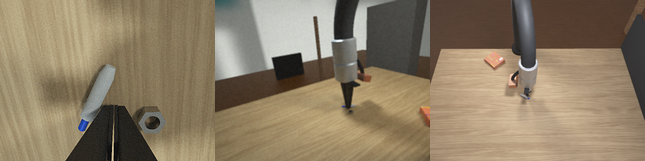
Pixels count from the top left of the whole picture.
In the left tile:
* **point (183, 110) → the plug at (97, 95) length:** 6.2 centimetres
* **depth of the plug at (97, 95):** 10.0 centimetres
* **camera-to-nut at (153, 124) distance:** 11.1 centimetres
